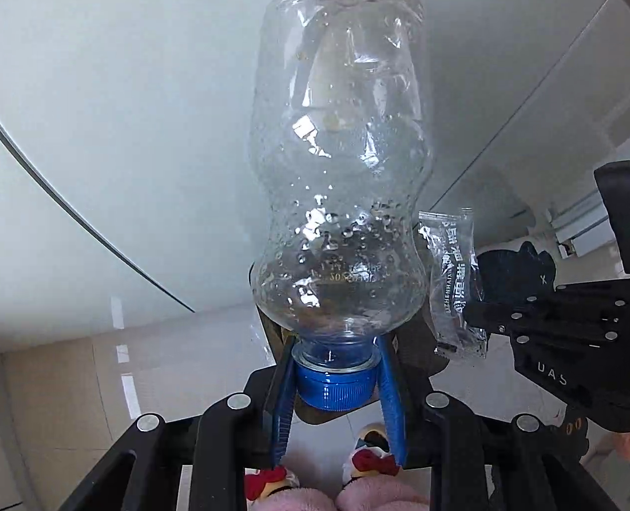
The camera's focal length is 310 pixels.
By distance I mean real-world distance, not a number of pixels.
The distance from the point at (322, 479) to the point at (339, 504) is 14.7 cm.
The distance from the point at (478, 376) to the point at (104, 169) is 86.0 cm.
The distance from the point at (232, 455) to the point at (521, 229) is 91.9 cm.
From where the picture was taken, the point at (521, 229) is about 73.3 cm away.
The camera is separated from the point at (339, 504) by 42.3 cm.
In camera coordinates, the point at (404, 439) has a depth of 6.2 cm.
Judging by eye, the point at (232, 455) is 5.4 cm from the camera.
